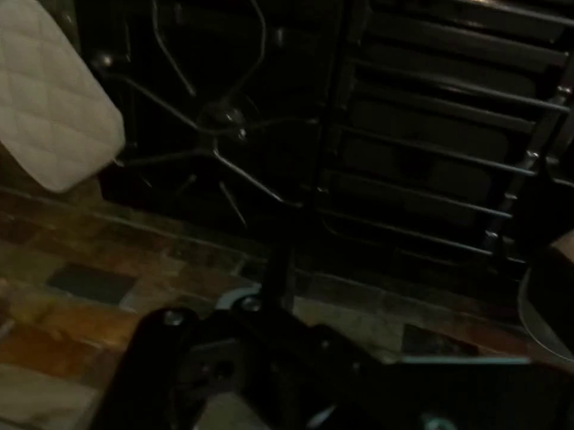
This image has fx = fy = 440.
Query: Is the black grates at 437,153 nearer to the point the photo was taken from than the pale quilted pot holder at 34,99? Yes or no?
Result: Yes
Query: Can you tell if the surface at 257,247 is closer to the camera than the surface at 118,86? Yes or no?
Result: No
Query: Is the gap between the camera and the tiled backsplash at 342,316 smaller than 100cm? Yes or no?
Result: Yes
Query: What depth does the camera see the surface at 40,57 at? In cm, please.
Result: Approx. 52.2cm
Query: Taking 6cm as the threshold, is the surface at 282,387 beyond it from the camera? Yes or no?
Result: Yes
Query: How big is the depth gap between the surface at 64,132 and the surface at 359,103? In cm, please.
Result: Approx. 13.3cm
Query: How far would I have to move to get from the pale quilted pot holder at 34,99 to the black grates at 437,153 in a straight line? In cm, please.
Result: Approx. 47.3cm
